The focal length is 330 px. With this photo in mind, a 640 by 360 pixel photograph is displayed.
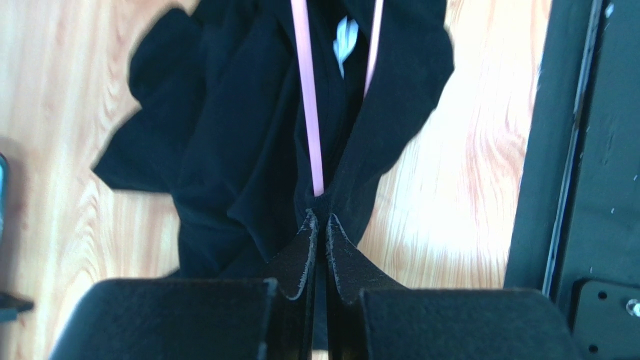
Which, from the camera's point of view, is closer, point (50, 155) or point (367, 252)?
point (367, 252)

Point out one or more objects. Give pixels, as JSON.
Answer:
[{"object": "hanger", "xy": [307, 90]}]

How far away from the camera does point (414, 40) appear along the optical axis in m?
0.227

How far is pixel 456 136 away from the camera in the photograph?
10.41 inches

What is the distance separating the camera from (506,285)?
26.0 cm

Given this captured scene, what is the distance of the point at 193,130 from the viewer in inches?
9.53

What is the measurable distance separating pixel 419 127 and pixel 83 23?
339 millimetres

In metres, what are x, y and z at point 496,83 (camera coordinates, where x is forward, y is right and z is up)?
(0.260, 0.139, 0.081)

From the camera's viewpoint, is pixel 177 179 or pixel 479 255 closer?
pixel 177 179

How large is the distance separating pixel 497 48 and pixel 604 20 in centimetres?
8.0

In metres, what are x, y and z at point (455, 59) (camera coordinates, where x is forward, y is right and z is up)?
(0.265, 0.107, 0.101)

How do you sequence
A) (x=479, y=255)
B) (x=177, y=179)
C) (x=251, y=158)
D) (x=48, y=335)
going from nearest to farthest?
1. (x=251, y=158)
2. (x=177, y=179)
3. (x=479, y=255)
4. (x=48, y=335)

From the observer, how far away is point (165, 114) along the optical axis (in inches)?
9.67

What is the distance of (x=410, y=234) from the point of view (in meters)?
0.269

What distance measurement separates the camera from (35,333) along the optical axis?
323 mm

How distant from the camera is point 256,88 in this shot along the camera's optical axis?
0.219 m

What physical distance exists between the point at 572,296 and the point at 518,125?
0.138m

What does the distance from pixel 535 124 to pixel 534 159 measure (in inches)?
1.11
